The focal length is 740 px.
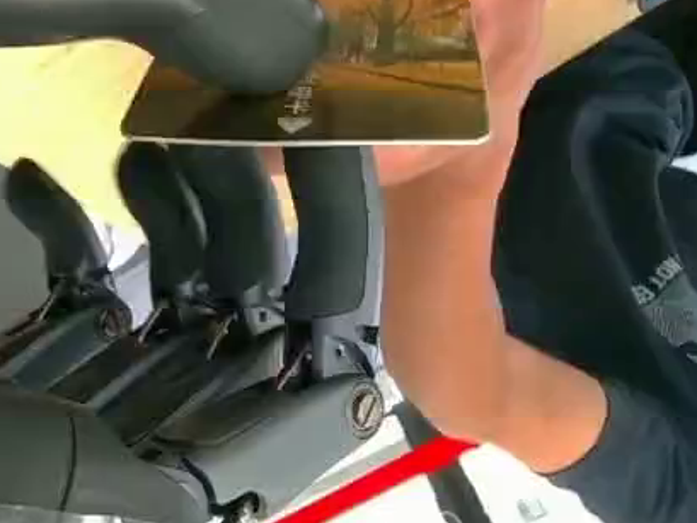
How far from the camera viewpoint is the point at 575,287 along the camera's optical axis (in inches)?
23.74

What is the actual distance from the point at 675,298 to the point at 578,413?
0.524 feet

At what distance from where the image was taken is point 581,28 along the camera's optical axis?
578mm

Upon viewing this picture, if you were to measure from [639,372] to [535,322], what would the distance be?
3.82 inches

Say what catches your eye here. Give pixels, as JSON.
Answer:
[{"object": "gold card", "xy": [322, 77]}]

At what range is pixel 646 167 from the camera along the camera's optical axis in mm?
648

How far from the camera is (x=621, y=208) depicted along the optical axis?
62.9 cm

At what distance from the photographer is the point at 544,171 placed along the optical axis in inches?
25.83

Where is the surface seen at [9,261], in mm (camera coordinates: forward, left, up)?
(998, 480, 0)

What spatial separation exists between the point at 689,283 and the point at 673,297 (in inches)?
0.78

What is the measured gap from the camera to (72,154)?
1.496 feet

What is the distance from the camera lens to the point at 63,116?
42.5 centimetres

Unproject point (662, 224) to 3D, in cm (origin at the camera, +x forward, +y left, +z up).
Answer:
(60.6, -24.4, 3.0)

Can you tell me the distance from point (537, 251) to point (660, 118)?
20.3 centimetres

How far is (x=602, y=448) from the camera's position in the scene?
0.467 metres
